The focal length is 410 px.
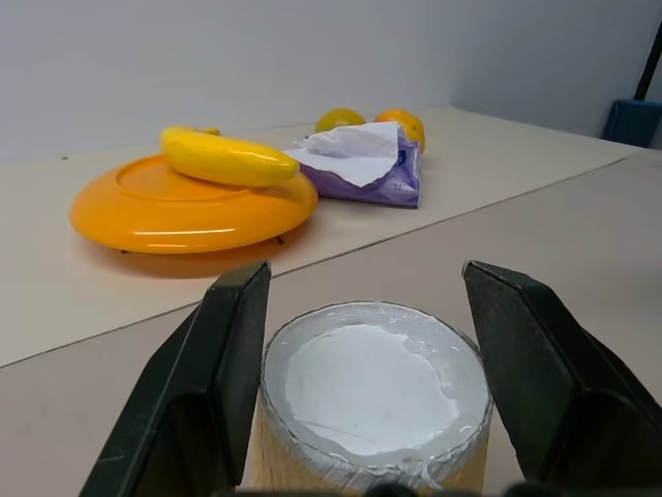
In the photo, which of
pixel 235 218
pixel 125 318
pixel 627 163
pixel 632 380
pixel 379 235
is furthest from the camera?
pixel 627 163

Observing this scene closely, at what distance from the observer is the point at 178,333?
7.1 centimetres

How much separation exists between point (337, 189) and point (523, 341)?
0.308 metres

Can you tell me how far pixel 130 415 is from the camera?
6.0 centimetres

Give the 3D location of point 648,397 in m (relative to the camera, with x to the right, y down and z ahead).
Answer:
(0.048, 0.023, 0.061)

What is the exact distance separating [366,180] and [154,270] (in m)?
0.178

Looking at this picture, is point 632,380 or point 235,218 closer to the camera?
point 632,380

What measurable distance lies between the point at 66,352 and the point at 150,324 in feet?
0.135

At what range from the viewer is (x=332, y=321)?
10.6cm

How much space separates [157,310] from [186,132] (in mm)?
143

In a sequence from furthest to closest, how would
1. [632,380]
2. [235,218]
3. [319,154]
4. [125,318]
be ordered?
[319,154], [235,218], [125,318], [632,380]

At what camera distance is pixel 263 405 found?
85 millimetres

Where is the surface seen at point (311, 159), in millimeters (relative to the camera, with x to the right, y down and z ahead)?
(-17, -82, 376)

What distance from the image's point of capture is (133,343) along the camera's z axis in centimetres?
21.1

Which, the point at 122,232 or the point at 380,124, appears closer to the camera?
the point at 122,232

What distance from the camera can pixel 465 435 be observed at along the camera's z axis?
3.04 inches

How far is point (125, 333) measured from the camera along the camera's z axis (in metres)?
0.217

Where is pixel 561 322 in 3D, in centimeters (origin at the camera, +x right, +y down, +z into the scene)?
(4.0, 1.3, 7.0)

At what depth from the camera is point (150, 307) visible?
0.237m

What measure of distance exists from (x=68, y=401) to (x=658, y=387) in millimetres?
268

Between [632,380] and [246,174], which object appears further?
[246,174]

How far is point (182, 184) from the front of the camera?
30.2 cm

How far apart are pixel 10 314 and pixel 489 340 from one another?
0.840 feet
